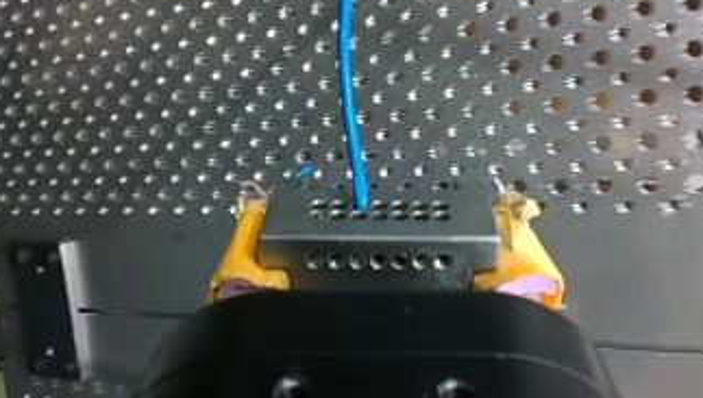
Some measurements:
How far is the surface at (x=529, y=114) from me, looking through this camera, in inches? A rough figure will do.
13 in.
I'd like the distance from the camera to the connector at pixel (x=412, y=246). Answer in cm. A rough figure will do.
12 cm.
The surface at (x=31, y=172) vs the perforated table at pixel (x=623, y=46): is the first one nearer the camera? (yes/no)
No.
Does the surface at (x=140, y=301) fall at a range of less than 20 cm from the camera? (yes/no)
No.
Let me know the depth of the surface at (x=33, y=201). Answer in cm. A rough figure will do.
49 cm.
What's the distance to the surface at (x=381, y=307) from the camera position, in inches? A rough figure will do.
3 in.
